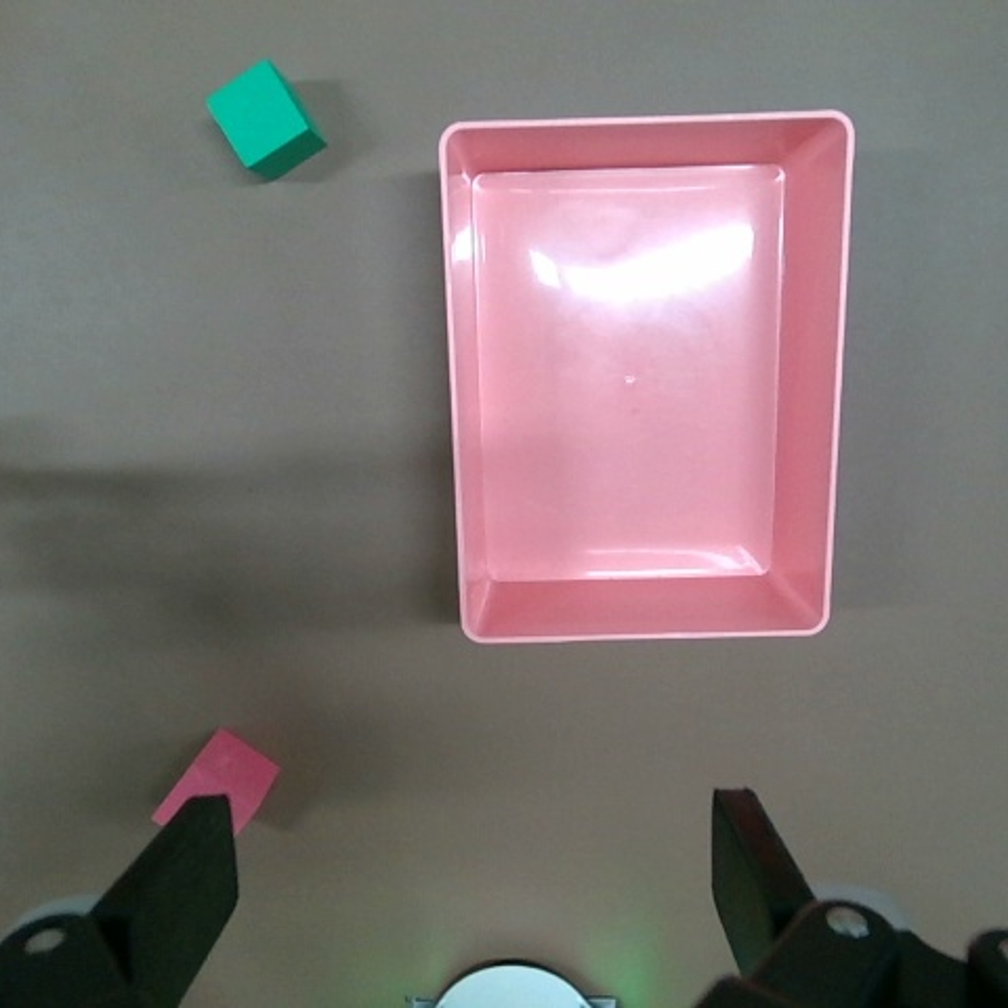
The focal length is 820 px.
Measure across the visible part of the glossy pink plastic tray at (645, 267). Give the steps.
True size ≈ 32.6 cm
Edge pixels: (645, 119), (661, 637)
Size in the image = √((661 - 645)² + (637 - 119)²) = 518 px
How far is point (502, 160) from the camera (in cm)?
53.9
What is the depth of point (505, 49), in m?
0.55
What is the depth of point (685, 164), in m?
0.56
